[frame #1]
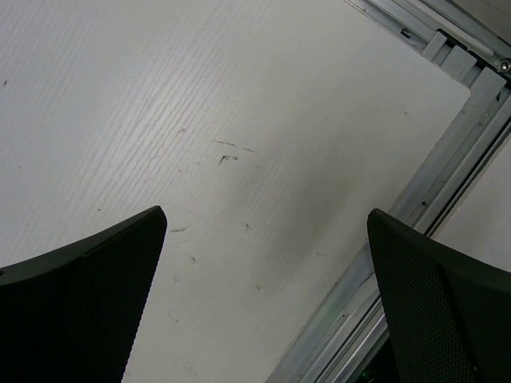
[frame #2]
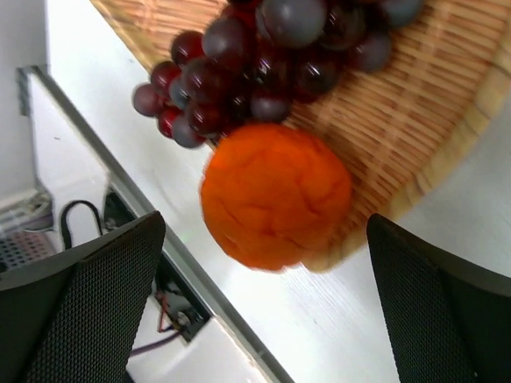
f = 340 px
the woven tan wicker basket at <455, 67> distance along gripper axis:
3.3 centimetres
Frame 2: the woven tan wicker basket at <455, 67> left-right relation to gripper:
right
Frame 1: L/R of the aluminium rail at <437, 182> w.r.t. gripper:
right
